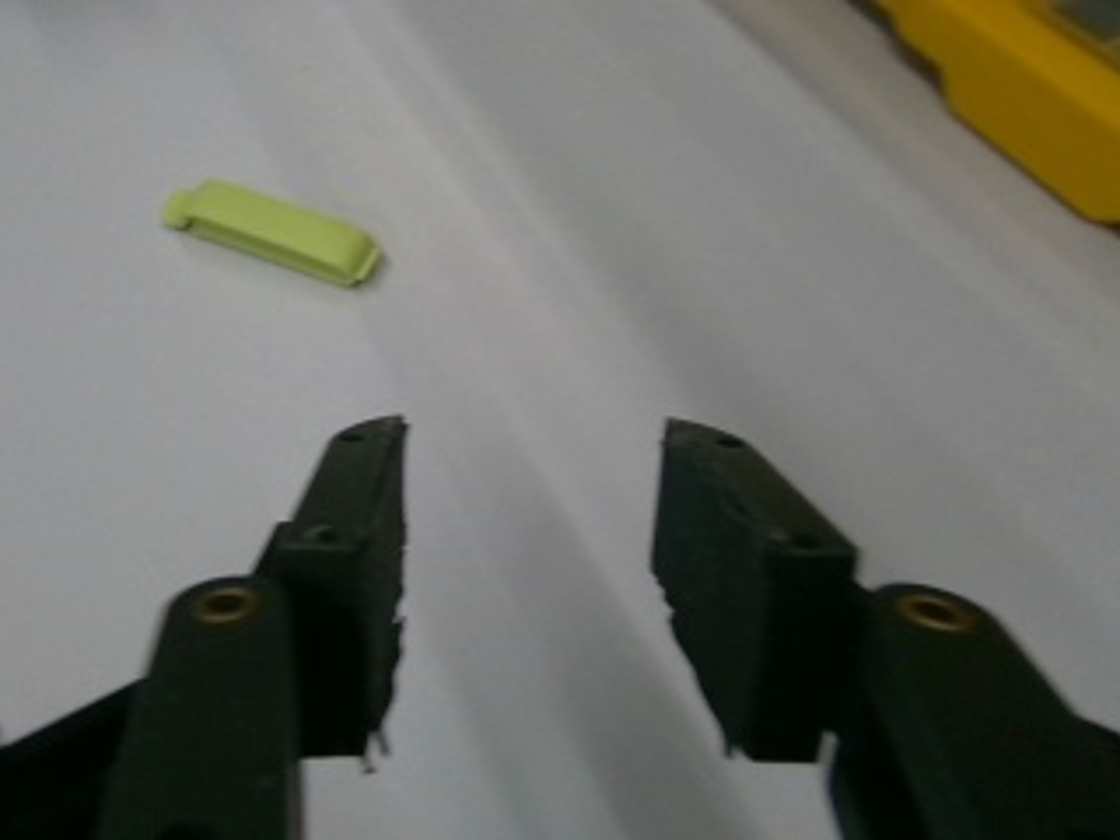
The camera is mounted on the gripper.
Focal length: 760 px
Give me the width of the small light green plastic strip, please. About 1.6 cm, judging by the image.
